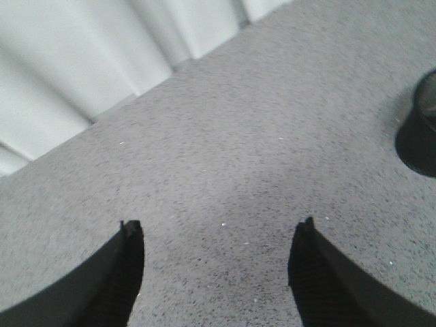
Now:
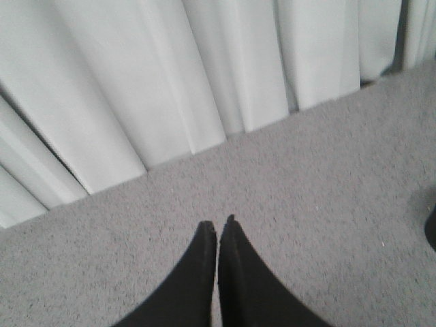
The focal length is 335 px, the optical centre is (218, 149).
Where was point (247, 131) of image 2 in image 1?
[195, 57]
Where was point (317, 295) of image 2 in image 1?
[288, 231]
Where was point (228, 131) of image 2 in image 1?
[174, 61]
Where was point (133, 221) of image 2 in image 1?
[86, 185]
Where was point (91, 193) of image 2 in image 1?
[33, 160]
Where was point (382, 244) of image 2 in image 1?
[350, 166]
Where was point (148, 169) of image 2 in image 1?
[92, 122]
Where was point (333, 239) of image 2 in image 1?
[300, 170]
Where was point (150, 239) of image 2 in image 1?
[109, 201]
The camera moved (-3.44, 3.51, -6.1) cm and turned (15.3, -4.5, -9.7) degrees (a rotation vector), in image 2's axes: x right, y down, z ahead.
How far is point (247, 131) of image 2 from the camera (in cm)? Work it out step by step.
Match in image 1: (195, 57)
Lens distortion: small
Without the rotation = (195, 57) rotated by (-15.3, 4.5, 9.7) degrees = (230, 148)
Shift in x = 230 - 247 = -17 px
Pixels from centre = 230 - 218 = 12 px
Depth = (focal length · move right - pixels from centre · move ahead) / shift = (335 · (-3.44) - 12 · (-6.1)) / (-17) = (-1152.4 - (-73.2)) / (-17) = -1079.2 / (-17) = 63.5 cm
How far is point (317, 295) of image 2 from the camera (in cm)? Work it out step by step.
Match in image 1: (288, 231)
Lens distortion: small
Without the rotation = (288, 231) rotated by (-15.3, 4.5, 9.7) degrees = (301, 353)
Shift in y = 353 - 295 = 58 px
Pixels from centre = 353 - 149 = 204 px
Depth = (focal length · move down - pixels from centre · move ahead) / shift = (335 · 3.51 - 204 · (-6.1)) / 58 = (1175.85 - (-1244.4)) / 58 = 2420.25 / 58 = 41.7 cm
